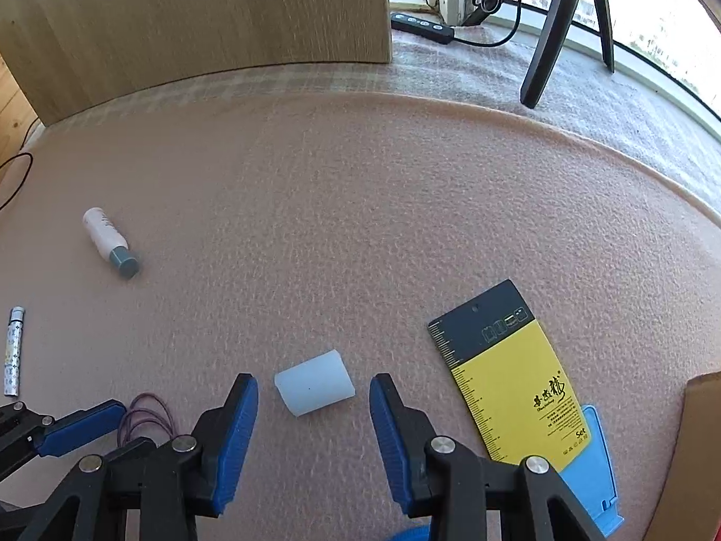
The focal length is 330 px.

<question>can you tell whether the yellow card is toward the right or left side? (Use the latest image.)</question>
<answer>right</answer>
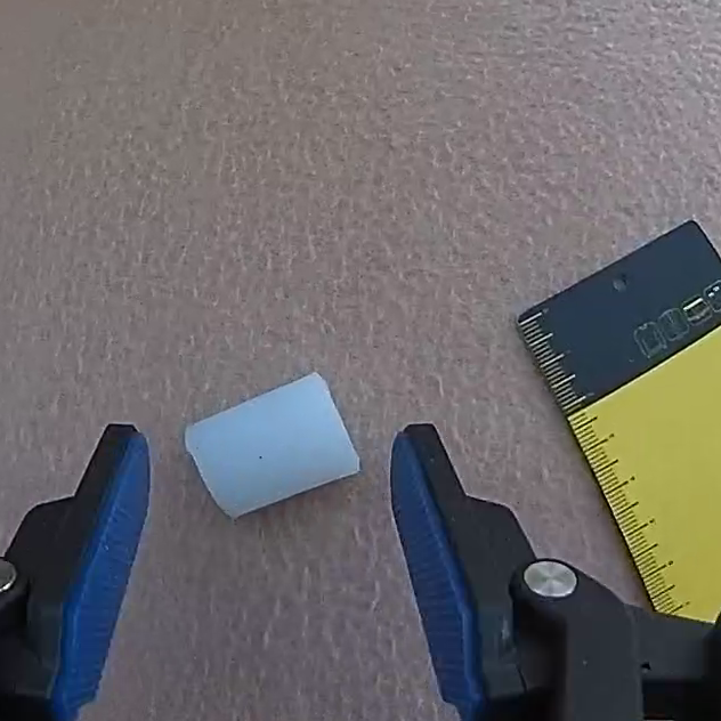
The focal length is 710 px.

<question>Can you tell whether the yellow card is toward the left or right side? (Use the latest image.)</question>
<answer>right</answer>
